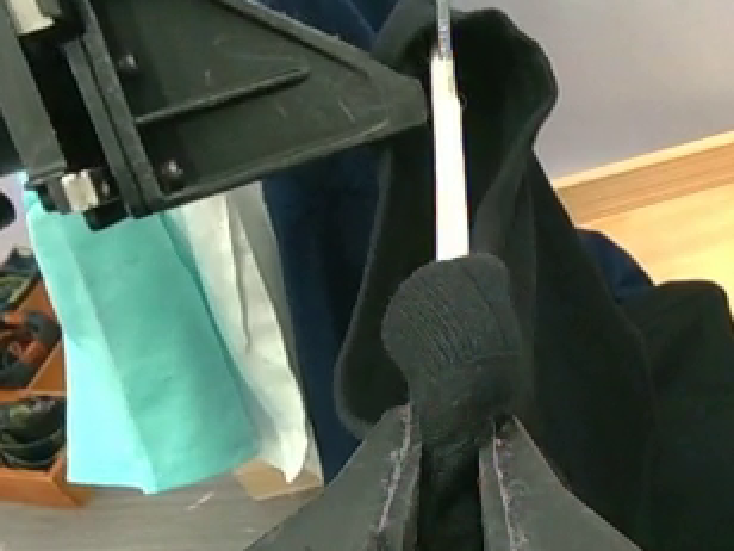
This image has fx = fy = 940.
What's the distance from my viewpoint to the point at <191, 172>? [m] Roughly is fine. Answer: 0.26
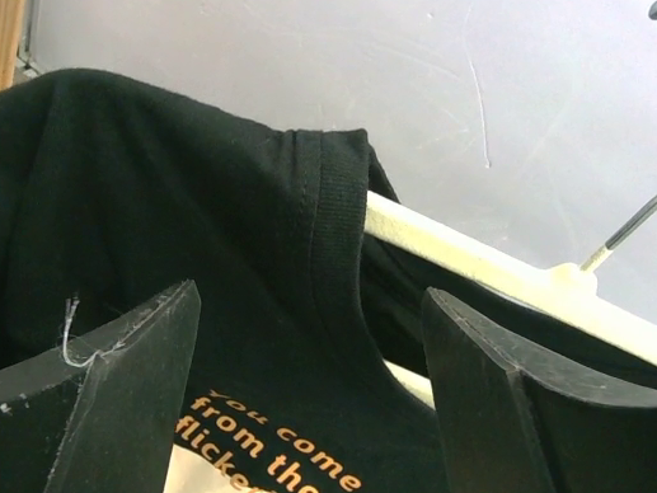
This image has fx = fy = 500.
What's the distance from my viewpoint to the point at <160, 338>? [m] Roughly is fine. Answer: 0.11
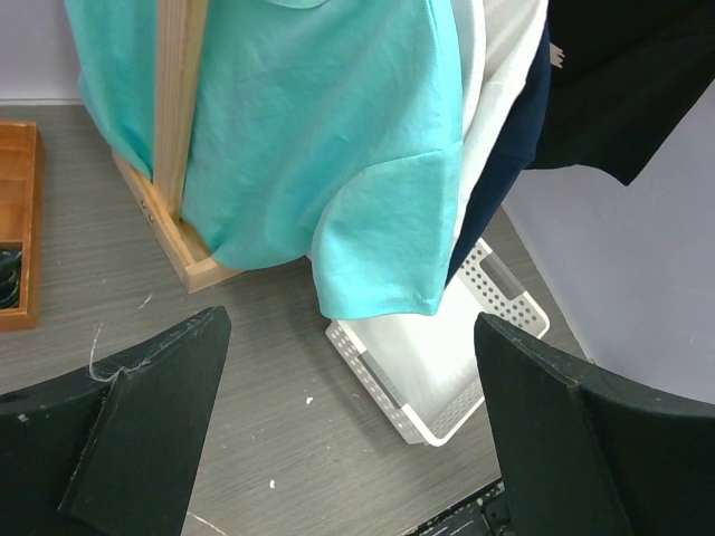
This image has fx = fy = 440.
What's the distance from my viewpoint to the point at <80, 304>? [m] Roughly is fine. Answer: 0.52
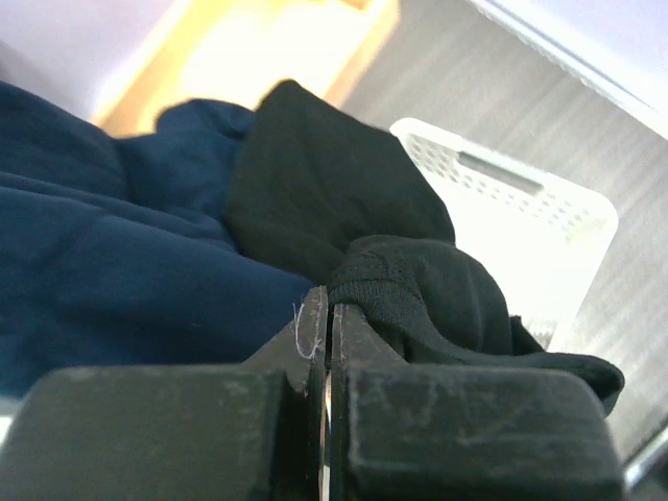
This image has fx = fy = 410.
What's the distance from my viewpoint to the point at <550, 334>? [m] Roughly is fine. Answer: 0.34
